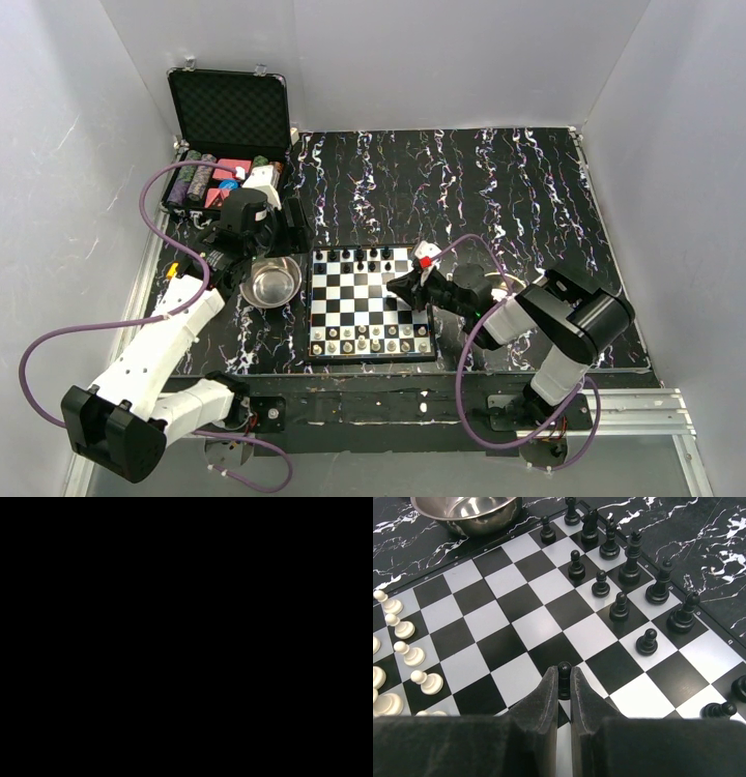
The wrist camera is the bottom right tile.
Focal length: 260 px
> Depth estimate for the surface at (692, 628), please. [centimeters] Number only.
19.4
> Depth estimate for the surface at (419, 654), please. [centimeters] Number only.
20.8
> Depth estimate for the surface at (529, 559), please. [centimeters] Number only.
25.2
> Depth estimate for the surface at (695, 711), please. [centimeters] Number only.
16.4
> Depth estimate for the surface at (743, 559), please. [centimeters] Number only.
24.3
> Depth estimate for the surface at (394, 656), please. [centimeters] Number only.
21.4
